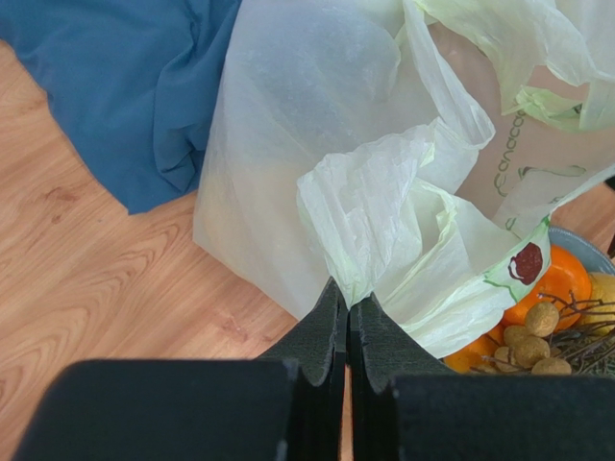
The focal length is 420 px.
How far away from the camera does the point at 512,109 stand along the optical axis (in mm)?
343

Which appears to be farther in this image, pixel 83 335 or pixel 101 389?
pixel 83 335

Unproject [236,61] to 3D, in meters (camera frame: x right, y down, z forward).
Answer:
(-0.045, -0.110, 0.277)

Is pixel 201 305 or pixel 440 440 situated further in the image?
pixel 201 305

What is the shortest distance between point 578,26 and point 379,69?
0.433ft

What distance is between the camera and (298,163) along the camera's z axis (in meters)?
0.275

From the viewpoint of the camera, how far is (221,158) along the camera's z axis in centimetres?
28.6

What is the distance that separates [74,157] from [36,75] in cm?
6.6

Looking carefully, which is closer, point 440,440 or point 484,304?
point 440,440

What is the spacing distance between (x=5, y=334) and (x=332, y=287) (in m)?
0.351

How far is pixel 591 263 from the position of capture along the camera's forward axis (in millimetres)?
361

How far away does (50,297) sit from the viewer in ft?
1.197

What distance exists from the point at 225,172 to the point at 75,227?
165 mm

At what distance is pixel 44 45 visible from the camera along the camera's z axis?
335 millimetres

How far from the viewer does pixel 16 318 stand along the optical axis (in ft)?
1.192

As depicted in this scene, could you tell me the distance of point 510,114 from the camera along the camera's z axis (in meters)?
0.351

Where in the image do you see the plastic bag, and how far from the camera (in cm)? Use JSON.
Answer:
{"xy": [340, 115], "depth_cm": 28.4}

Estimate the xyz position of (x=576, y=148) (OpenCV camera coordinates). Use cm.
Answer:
(21.0, -6.5, 30.3)
